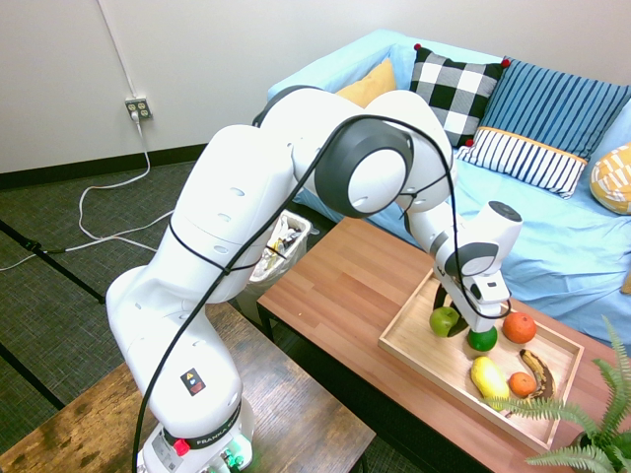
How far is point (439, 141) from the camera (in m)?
0.485
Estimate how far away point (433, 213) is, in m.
0.749
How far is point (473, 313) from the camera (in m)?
0.808
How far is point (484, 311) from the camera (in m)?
0.770
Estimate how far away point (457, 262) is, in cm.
69.4
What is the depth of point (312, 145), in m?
0.409
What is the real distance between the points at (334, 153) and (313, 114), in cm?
6.9
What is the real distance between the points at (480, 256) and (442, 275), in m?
0.227
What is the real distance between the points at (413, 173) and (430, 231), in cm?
26.8
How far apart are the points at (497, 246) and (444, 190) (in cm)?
24.8
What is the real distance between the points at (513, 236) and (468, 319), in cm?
20.9
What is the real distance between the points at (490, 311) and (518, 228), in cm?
17.7
